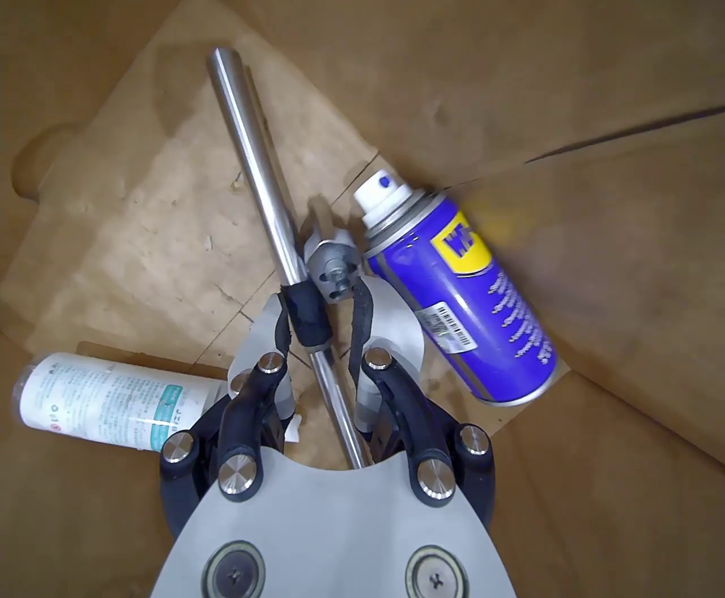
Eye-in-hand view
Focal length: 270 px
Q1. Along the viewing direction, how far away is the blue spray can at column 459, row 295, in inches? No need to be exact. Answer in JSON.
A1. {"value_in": 4}

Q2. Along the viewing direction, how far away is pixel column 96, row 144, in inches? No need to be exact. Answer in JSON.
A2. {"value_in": 5}

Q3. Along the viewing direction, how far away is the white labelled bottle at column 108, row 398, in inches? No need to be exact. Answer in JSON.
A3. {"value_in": 5}

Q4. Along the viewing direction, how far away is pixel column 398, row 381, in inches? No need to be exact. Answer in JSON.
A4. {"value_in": 3}

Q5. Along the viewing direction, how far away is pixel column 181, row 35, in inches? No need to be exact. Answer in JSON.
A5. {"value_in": 5}

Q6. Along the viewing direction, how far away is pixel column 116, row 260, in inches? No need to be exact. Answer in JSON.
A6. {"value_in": 6}

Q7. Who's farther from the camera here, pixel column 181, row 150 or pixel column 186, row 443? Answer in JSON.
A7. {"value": "pixel column 181, row 150"}

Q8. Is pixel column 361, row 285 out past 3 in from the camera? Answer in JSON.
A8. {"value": true}

